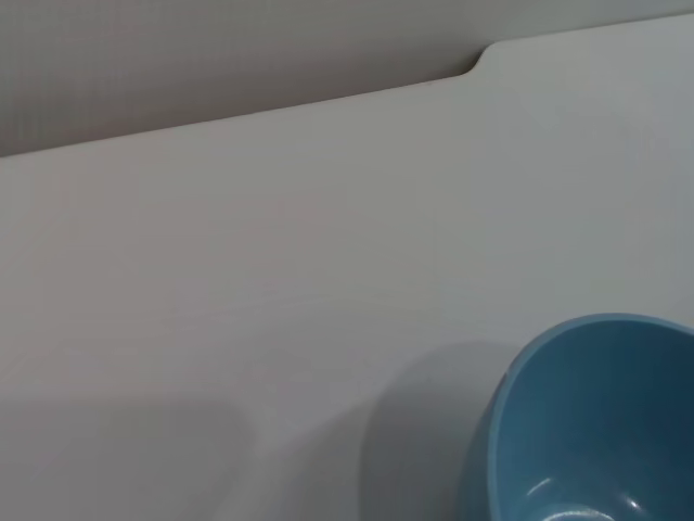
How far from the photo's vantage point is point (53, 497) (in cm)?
21.6

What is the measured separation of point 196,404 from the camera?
24.9 cm

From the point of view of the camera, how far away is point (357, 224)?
0.33 metres

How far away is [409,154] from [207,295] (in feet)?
0.51

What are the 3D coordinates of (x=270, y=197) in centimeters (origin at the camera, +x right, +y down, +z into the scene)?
(-3.4, -3.3, 32.4)

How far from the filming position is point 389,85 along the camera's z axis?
0.44 meters

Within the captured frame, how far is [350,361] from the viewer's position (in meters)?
0.28

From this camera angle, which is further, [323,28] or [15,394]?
[323,28]

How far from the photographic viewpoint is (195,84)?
346 millimetres

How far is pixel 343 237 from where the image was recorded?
0.32m

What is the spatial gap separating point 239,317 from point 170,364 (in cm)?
3.5

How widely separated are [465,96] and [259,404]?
260 millimetres

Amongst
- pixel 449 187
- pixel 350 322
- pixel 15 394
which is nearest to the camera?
pixel 15 394

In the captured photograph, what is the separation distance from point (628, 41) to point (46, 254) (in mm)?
471

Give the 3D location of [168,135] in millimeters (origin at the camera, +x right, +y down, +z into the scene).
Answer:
(-85, -64, 331)

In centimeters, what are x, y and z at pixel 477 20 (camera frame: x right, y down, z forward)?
(8.9, -15.7, 43.0)

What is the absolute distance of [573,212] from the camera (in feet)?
1.26

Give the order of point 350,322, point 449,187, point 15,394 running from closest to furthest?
point 15,394, point 350,322, point 449,187

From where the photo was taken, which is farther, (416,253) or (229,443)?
(416,253)

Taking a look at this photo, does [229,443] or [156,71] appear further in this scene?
[156,71]

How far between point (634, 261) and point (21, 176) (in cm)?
31.7

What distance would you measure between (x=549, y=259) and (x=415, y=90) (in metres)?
0.14

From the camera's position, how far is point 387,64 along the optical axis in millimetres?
418
